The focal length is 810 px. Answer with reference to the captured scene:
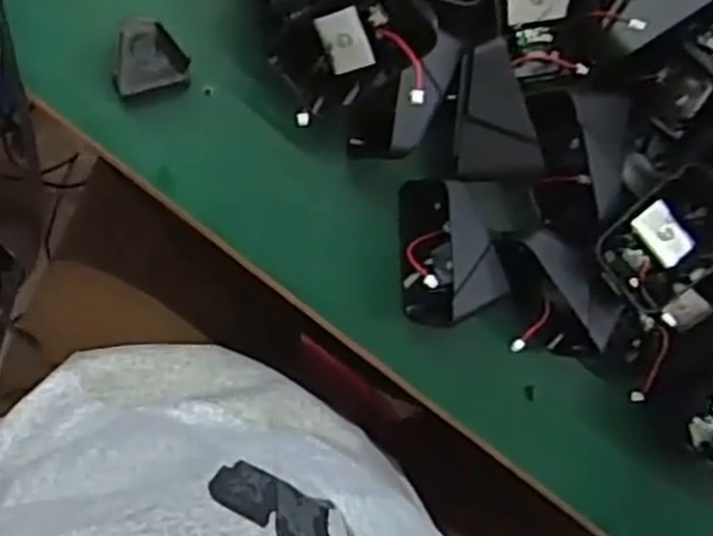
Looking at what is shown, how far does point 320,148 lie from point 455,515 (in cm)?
34.0

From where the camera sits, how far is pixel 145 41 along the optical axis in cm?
37.3

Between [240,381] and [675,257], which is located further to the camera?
[240,381]

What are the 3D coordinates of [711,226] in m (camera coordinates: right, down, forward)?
(0.159, -0.019, 0.409)

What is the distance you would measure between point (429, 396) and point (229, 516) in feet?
0.61

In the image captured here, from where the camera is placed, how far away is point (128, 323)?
499 mm

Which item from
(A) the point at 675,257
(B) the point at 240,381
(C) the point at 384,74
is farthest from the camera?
(B) the point at 240,381

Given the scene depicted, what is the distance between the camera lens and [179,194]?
390 millimetres

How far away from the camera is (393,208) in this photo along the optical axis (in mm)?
411

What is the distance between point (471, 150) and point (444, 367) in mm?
113

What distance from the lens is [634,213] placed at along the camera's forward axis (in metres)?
0.40

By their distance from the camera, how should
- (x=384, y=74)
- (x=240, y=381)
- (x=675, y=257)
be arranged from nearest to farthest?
(x=384, y=74) < (x=675, y=257) < (x=240, y=381)

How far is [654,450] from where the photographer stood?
0.45 metres

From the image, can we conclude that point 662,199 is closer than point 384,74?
No

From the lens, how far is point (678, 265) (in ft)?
1.36

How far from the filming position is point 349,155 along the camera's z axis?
0.41 m

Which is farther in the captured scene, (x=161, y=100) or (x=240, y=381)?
(x=240, y=381)

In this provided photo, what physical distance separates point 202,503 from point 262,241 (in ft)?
0.55

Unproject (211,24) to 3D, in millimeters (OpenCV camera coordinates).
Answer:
(-71, -117, 383)

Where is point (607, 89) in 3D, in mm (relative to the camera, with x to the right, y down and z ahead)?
(115, -85, 411)

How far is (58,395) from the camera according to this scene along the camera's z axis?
44.9 centimetres

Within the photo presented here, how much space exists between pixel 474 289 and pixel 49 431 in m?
0.25

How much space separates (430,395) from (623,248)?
116 mm
